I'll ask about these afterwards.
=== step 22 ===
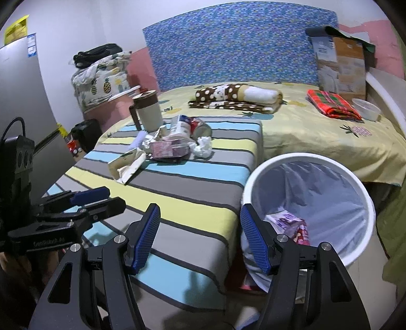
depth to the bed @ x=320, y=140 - 47cm
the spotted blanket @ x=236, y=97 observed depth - 76cm
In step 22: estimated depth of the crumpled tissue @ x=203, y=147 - 33cm
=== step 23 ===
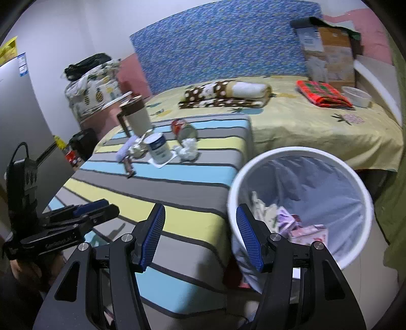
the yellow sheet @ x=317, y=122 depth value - 45cm
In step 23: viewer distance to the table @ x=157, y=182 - 30cm
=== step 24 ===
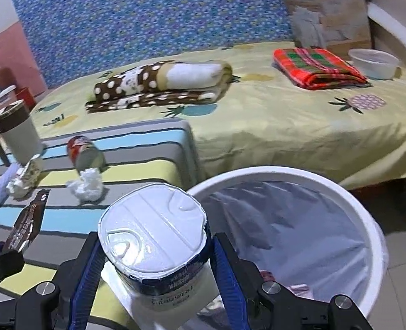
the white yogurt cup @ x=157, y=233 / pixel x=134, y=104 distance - 81cm
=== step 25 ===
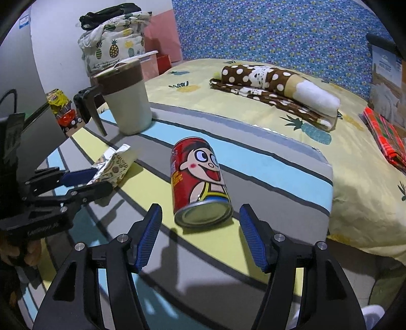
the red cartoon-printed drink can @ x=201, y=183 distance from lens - 12cm
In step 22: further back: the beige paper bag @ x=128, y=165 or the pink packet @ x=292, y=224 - the beige paper bag
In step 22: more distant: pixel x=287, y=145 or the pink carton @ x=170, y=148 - pixel x=287, y=145
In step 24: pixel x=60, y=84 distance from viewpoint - 148cm
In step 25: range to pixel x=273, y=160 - 20cm
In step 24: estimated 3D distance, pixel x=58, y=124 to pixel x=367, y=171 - 102cm
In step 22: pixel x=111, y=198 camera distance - 14cm
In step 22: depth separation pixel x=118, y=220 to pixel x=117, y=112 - 91cm
